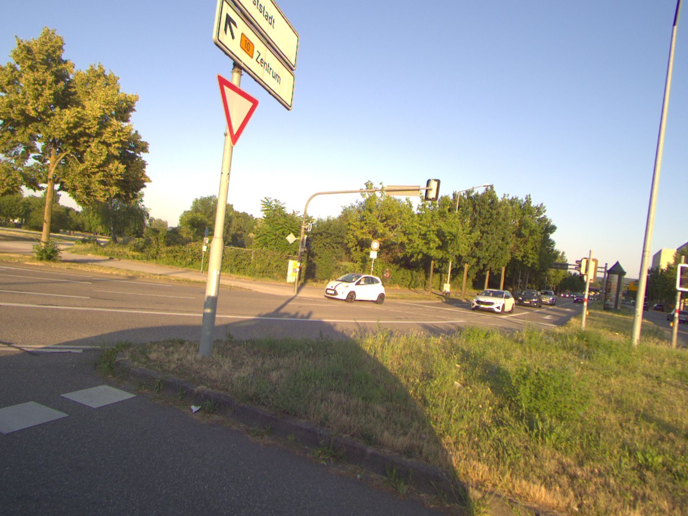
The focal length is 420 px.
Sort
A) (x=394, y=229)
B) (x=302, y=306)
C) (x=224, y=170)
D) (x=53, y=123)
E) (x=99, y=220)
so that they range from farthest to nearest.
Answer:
(x=99, y=220) → (x=394, y=229) → (x=53, y=123) → (x=302, y=306) → (x=224, y=170)

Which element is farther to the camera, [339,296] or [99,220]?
[99,220]

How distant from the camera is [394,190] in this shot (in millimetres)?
20584

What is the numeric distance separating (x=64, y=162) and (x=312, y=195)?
1284 centimetres

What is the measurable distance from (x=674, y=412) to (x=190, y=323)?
321 inches

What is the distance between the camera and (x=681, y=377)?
861 centimetres

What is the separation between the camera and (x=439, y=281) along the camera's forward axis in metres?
53.1

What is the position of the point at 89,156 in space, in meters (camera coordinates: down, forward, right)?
(-4.31, 18.32, -11.19)

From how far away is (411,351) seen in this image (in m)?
7.08

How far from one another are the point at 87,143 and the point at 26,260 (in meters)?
5.91

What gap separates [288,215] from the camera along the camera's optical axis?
1333 inches

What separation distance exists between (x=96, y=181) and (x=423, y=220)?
2428cm

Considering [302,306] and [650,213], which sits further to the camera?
[302,306]

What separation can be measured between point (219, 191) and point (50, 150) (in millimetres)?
21029

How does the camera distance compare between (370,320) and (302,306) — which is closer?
(370,320)

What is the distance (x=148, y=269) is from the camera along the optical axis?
936 inches

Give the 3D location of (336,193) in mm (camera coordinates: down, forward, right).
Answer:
(-3226, 22178, -406)

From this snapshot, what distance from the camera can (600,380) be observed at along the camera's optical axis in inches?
281

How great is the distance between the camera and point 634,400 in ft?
19.7

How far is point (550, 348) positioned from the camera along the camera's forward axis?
1044 cm

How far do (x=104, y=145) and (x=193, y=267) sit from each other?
1114cm

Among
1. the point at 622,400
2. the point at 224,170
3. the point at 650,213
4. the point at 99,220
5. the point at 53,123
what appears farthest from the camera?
the point at 99,220

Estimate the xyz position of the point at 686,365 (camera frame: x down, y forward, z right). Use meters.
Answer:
(2.43, 10.22, 7.99)
